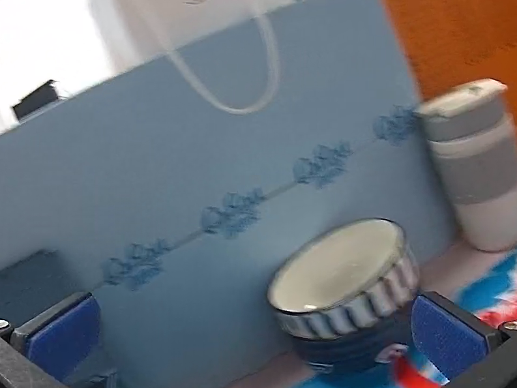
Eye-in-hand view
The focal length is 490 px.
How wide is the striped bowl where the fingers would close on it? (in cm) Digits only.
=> 10.4
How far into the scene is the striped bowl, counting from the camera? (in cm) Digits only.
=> 30.9
